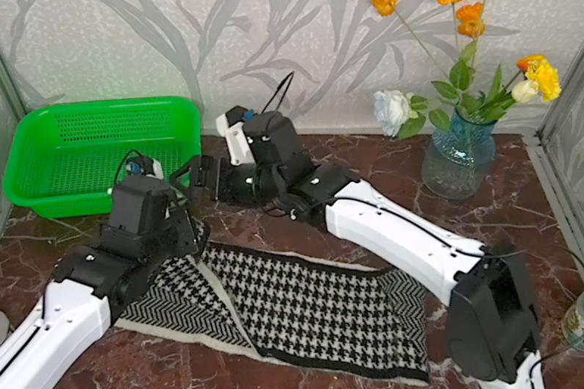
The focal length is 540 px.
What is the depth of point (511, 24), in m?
1.070
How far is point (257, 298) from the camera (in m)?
0.961
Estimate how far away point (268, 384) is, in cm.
88.1
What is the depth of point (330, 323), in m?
0.928
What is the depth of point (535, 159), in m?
1.218
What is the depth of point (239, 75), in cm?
115.9
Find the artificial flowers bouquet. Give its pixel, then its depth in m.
(465, 88), 0.941 m
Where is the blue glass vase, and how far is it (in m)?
(457, 159), 1.035 m
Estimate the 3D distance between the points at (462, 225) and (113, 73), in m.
0.787
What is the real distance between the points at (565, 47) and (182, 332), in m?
0.943
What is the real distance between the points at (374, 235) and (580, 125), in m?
0.795
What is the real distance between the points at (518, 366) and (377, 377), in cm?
32.2
